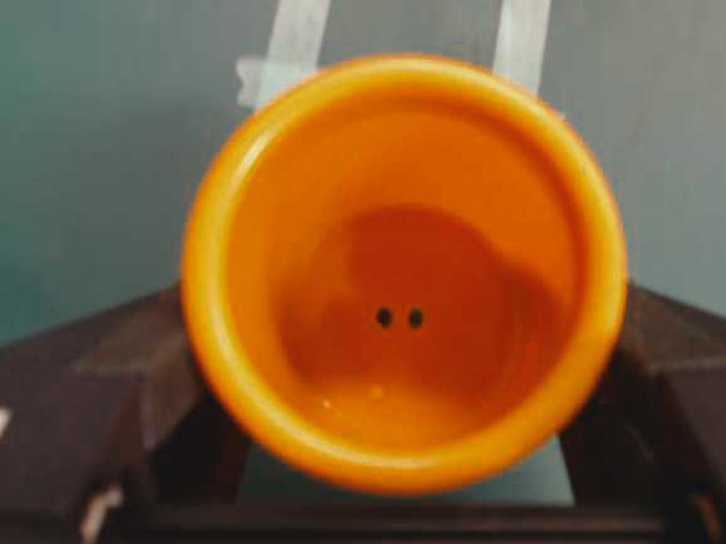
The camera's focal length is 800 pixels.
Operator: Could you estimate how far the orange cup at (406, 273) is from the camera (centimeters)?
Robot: 15.4 cm
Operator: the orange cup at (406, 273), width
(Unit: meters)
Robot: 0.057 m
